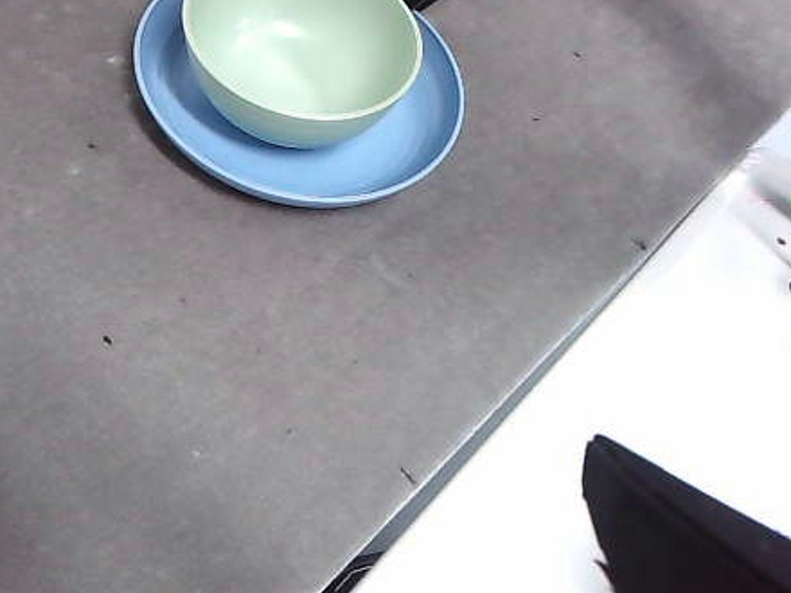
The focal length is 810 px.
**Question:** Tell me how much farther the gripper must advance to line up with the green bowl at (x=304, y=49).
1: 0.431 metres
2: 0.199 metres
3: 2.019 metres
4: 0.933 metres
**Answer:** 1

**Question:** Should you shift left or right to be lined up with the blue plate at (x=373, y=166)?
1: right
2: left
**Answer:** 1

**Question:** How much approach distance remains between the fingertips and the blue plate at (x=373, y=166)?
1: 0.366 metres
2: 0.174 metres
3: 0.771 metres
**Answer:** 1

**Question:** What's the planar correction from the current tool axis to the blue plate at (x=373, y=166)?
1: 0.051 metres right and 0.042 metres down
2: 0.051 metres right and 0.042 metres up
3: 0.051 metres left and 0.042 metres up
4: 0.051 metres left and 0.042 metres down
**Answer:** 1

